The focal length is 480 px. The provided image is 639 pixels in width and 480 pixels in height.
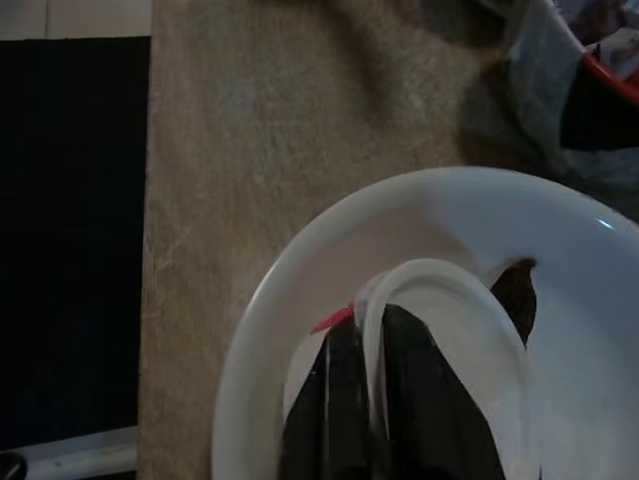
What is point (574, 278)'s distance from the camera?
0.165 metres

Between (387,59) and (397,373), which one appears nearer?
(397,373)

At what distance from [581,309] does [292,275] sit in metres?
0.102

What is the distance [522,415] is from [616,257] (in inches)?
2.79

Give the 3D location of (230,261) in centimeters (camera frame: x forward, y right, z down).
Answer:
(19.5, -3.6, 0.9)

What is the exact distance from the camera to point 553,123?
189 mm

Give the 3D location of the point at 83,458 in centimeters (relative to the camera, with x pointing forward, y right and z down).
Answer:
(78.6, -38.9, 35.9)

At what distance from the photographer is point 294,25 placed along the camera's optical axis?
253 millimetres

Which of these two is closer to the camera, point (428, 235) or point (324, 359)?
point (324, 359)

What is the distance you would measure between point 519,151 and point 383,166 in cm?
6.7

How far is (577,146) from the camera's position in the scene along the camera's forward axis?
18.4cm

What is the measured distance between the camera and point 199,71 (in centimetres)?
23.6

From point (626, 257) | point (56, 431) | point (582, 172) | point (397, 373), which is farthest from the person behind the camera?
point (56, 431)

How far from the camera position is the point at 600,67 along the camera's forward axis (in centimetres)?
16.1

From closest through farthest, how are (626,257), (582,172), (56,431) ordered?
(626,257), (582,172), (56,431)

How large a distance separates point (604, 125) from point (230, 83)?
0.163 meters

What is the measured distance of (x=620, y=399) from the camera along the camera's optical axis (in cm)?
15.5

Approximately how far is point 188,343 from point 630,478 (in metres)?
0.156

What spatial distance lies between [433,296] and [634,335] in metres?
0.087

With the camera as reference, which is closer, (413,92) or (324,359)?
(324,359)

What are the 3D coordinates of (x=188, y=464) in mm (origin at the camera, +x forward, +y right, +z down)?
(161, -44, 76)

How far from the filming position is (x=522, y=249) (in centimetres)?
16.9

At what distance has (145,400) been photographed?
0.559ft
